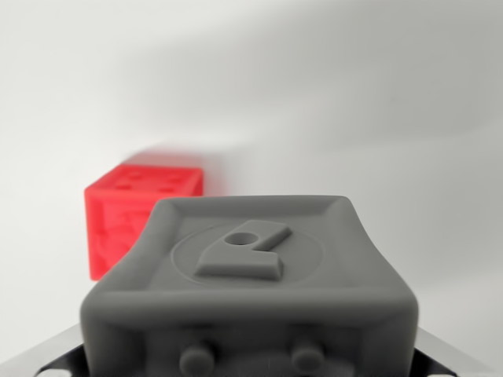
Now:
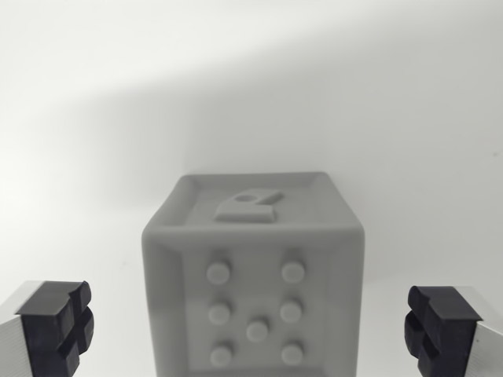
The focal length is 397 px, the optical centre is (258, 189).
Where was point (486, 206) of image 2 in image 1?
out of view
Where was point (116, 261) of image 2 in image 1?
[388, 98]
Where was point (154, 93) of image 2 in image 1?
out of view
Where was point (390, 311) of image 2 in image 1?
out of view
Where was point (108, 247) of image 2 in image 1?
[385, 88]
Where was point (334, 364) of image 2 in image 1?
out of view
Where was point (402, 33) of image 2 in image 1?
out of view
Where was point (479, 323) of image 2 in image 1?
out of view
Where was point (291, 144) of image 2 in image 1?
out of view
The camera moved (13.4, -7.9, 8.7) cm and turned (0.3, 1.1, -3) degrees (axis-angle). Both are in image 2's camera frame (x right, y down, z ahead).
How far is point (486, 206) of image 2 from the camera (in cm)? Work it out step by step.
Same point in image 1: out of view, so can't triangulate
Depth by eye ≈ 15.1 cm
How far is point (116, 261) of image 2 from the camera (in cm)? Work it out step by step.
Same point in image 1: (388, 98)
Lens distortion: small
Without the rotation = (388, 98) rotated by (-0.3, -1.1, 3) degrees = (384, 107)
Shift in x = 384 - 116 = 268 px
Pixels from centre = 384 - 258 = 126 px
Depth = (focal length · move right - pixels from centre · move ahead) / shift = (397 · 13.4 - 126 · 8.7) / 268 = (5319.8 - 1096.2) / 268 = 4223.6 / 268 = 15.8 cm
